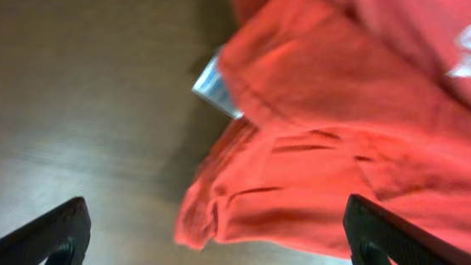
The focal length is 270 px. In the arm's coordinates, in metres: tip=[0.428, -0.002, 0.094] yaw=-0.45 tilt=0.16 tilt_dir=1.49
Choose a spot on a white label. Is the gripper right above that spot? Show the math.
White label: pixel (217, 88)
Going straight down, the gripper lands at: (226, 117)
Gap right in the image ~ -0.006 m
Gap up in the image ~ 0.023 m
Image right, in the arm's axes = (cos(yaw), sin(yaw)) = (cos(-0.45), sin(-0.45)) = (0.900, -0.435)
Image up, in the arm's axes = (-sin(yaw), cos(yaw)) = (0.435, 0.900)
Move = gap right * image right + gap up * image up = -0.006 * (0.900, -0.435) + 0.023 * (0.435, 0.900) = (0.005, 0.023) m
Target = tip + move = (0.428, -0.002) + (0.005, 0.023) = (0.433, 0.021) m
Distance to move = sqrt(0.005**2 + 0.023**2) = 0.024 m
Lined up (within 0.02 m)? 0.024 >= 0.02, so no
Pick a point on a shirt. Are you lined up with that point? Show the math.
Shirt: pixel (302, 171)
Going straight down, the gripper lands at: (226, 117)
Gap right in the image ~ 0.056 m
Gap up in the image ~ -0.041 m
Image right, in the arm's axes = (cos(yaw), sin(yaw)) = (cos(-0.45), sin(-0.45)) = (0.900, -0.435)
Image up, in the arm's axes = (-sin(yaw), cos(yaw)) = (0.435, 0.900)
Move = gap right * image right + gap up * image up = 0.056 * (0.900, -0.435) + (-0.041) * (0.435, 0.900) = (0.033, -0.061) m
Target = tip + move = (0.428, -0.002) + (0.033, -0.061) = (0.461, -0.063) m
Distance to move = sqrt(0.033**2 + (-0.061)**2) = 0.069 m
Lined up (within 0.02 m)? 0.069 >= 0.02, so no
